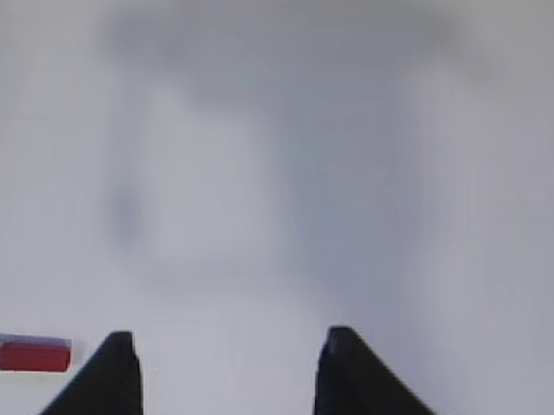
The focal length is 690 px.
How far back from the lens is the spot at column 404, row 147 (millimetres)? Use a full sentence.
The camera sees the spot at column 404, row 147 at a depth of 352 mm.

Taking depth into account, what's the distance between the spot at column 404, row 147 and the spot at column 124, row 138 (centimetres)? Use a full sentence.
The vector from the spot at column 404, row 147 to the spot at column 124, row 138 has a length of 14 cm.

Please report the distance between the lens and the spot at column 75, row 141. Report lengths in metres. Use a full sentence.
Looking through the camera, the spot at column 75, row 141 is about 0.35 m away.

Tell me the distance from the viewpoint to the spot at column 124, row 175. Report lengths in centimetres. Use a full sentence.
The spot at column 124, row 175 sits 35 cm from the camera.

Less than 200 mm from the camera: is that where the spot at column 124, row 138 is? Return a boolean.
false

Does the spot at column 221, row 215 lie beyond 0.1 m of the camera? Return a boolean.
true

